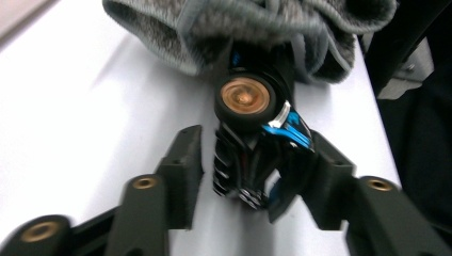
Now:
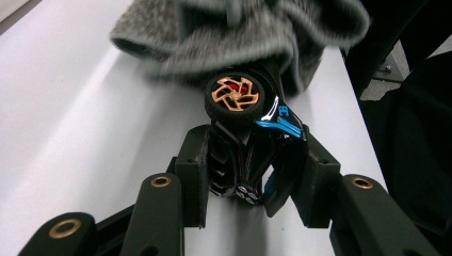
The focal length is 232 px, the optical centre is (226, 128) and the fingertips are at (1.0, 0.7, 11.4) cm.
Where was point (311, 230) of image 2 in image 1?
[324, 233]
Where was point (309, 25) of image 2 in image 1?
[335, 14]
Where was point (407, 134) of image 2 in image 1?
[426, 134]
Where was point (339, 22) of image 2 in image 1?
[362, 11]
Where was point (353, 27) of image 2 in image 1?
[377, 13]
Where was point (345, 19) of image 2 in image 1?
[369, 5]
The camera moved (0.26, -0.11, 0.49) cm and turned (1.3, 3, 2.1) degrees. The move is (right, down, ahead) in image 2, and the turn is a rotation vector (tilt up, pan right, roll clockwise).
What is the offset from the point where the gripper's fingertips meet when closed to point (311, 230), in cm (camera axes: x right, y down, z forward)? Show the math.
Match in image 1: (324, 233)
Lens distortion: small
Corrected for the turn = (324, 233) rotated by (-1.3, -3, -2.1) degrees = (315, 234)
Parallax in x = 315 - 311 = 4 px, too small to triangulate
Estimated depth: about 12.2 cm
Right of the camera = (x - centre x) * depth / focal length = (311 - 226) * 12.2 / 232 = 4.5 cm
Down from the camera = (y - centre y) * depth / focal length = (230 - 128) * 12.2 / 232 = 5.4 cm
From the fingertips = (right, down, depth) - fingertips = (4.5, 5.4, 12.2) - (1.0, 0.7, 11.4) = (3.5, 4.7, 0.8) cm
Is that point where the fingertips would close? no
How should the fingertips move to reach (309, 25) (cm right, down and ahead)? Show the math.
Match in image 1: (335, 14)
Lens distortion: small
Corrected for the turn = (335, 14) rotated by (-1.3, -3, -2.1) degrees = (315, 19)
Parallax in x = 315 - 309 = 6 px, too small to triangulate
Estimated depth: about 12.1 cm
Right of the camera = (x - centre x) * depth / focal length = (309 - 226) * 12.1 / 232 = 4.3 cm
Down from the camera = (y - centre y) * depth / focal length = (25 - 128) * 12.1 / 232 = -5.4 cm
From the fingertips = (right, down, depth) - fingertips = (4.3, -5.4, 12.1) - (1.0, 0.7, 11.4) = (3.3, -6.1, 0.7) cm
Is that point where the fingertips would close? no
